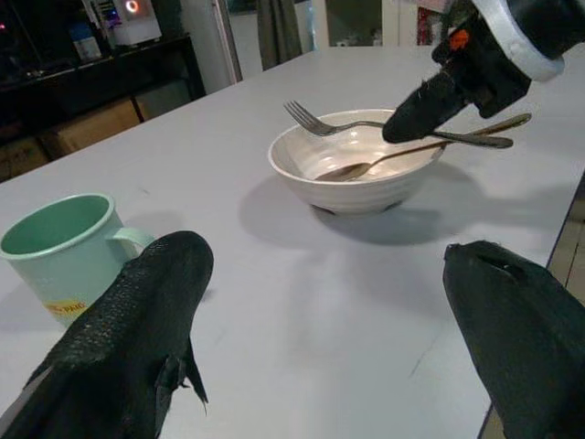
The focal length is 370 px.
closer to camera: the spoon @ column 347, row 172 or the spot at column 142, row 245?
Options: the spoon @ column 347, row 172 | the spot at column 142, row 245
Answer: the spot at column 142, row 245
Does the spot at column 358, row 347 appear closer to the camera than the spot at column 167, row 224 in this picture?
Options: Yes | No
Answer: Yes
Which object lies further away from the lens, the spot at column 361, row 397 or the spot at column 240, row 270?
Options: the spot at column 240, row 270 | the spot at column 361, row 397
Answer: the spot at column 240, row 270
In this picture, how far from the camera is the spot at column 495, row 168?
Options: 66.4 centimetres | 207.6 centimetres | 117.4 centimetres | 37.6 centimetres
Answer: 37.6 centimetres
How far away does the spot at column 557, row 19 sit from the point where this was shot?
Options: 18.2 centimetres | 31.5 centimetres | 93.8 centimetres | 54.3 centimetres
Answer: 18.2 centimetres
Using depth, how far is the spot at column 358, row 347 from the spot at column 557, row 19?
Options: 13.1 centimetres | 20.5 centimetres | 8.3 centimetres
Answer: 20.5 centimetres
